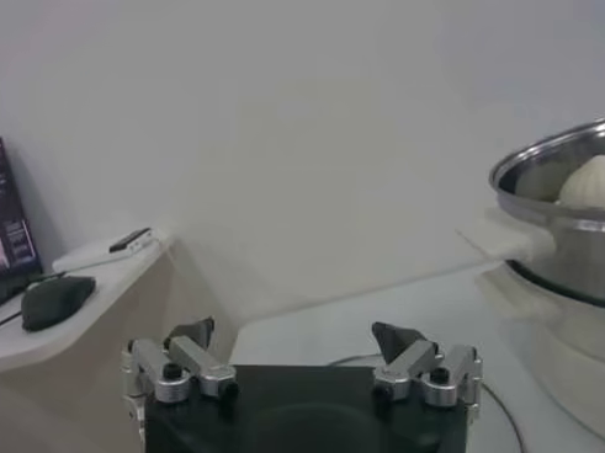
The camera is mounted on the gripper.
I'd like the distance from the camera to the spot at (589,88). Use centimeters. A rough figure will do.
About 60 cm.

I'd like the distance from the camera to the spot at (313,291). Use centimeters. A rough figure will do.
About 73 cm.

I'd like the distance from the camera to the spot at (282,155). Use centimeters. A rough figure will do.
About 66 cm.

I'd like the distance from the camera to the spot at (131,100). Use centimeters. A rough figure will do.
About 65 cm.

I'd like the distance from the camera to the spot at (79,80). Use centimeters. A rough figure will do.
About 64 cm.

